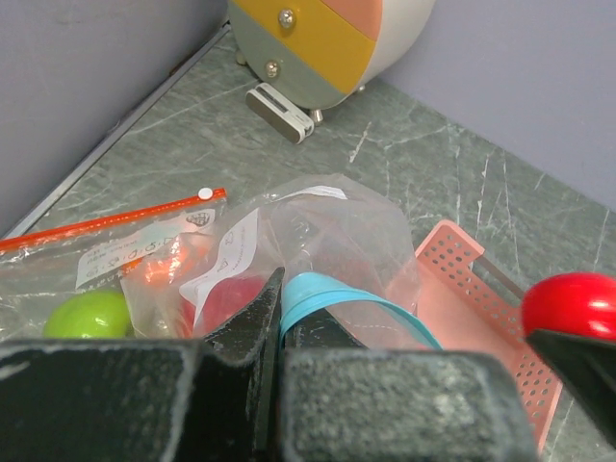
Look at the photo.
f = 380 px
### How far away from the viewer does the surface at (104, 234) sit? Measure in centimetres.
I'd estimate 40.3 centimetres.

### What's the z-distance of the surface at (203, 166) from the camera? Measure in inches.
Roughly 19.1 inches.

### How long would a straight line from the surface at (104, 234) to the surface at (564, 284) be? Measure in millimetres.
It comes to 428 millimetres.

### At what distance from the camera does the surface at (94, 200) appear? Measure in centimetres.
Roughly 42.2 centimetres from the viewpoint.

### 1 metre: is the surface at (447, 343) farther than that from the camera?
No.

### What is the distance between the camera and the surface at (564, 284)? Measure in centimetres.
Roughly 27.1 centimetres.

